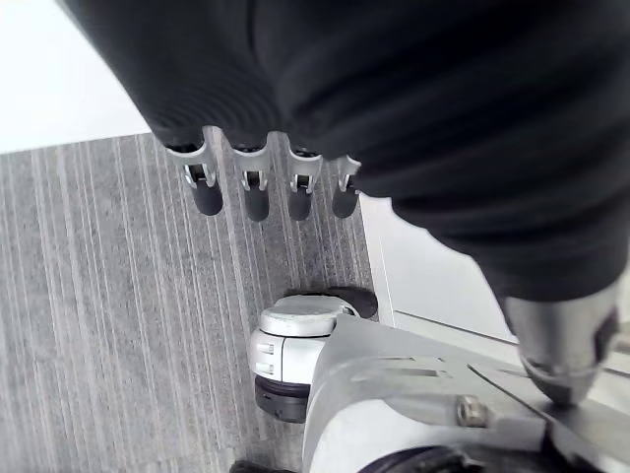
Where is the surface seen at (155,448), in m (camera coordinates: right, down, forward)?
(-0.318, 0.379, 0.554)

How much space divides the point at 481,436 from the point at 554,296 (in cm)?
6.2

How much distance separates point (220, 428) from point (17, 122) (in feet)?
2.25

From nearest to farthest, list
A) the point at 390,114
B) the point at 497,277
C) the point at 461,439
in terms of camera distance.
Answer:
the point at 390,114 → the point at 497,277 → the point at 461,439

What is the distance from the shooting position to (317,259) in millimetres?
603

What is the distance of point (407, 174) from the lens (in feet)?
0.21

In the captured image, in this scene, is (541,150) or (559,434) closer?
(541,150)

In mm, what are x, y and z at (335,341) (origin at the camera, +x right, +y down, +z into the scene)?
(8, 76, 235)

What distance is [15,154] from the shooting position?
1.804 feet

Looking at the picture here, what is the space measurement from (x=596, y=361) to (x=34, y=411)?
806 millimetres

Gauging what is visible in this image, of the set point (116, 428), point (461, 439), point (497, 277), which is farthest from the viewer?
point (116, 428)

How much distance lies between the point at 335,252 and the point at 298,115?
545 mm

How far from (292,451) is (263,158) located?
2.021 feet

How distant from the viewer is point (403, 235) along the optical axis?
18.35 inches

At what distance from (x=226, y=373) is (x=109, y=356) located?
217 millimetres

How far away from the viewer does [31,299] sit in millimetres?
543

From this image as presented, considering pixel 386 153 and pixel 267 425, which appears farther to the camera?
pixel 267 425

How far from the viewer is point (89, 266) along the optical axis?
0.56 metres

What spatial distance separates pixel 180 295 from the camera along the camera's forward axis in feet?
1.87

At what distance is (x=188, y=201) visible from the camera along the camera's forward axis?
0.58m

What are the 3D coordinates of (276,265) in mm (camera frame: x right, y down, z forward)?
(-98, 40, 593)

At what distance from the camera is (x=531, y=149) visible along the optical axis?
0.178 ft
